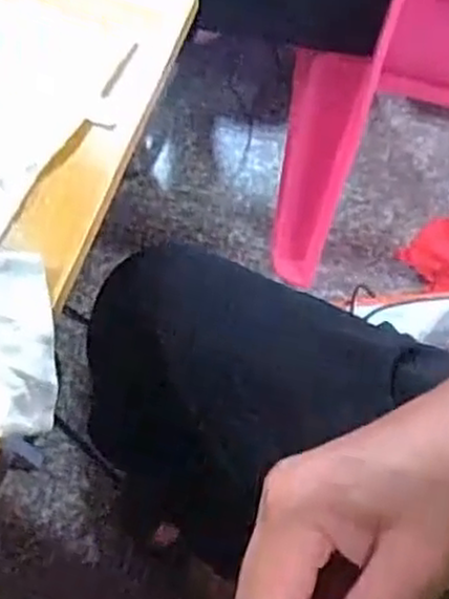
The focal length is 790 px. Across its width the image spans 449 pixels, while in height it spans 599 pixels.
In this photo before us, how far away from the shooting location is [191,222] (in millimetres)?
1133

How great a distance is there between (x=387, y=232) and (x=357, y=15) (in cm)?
30.1

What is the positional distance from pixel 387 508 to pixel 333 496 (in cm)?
1.7

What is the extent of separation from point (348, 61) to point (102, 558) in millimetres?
603

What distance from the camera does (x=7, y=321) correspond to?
0.40 m

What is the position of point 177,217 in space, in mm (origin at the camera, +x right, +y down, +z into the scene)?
(-67, -116, 1134)

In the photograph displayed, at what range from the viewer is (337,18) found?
115.2 centimetres

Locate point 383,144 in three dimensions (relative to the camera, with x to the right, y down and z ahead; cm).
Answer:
(24.1, -23.5, 124.0)

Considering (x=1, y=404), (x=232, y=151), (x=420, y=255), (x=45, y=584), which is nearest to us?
(x=1, y=404)

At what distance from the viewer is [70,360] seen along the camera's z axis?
99.4 centimetres

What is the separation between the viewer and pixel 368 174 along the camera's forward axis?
120.1cm

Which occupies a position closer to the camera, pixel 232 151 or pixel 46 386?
pixel 46 386

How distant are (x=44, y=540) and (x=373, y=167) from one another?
0.72 metres

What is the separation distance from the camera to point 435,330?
0.80 m

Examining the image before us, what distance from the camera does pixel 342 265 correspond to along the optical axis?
108.9 cm

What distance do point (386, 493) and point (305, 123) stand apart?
2.436 ft

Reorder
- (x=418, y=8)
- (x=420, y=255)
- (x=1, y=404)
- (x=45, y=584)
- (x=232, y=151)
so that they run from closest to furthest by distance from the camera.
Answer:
(x=1, y=404) < (x=418, y=8) < (x=45, y=584) < (x=420, y=255) < (x=232, y=151)

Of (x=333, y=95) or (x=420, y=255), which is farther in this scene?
(x=420, y=255)

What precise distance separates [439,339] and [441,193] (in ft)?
1.46

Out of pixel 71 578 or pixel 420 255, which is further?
pixel 420 255

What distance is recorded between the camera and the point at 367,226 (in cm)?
114.6

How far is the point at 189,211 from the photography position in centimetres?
114.3

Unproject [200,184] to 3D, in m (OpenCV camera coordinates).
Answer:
(-0.035, -0.168, 1.172)
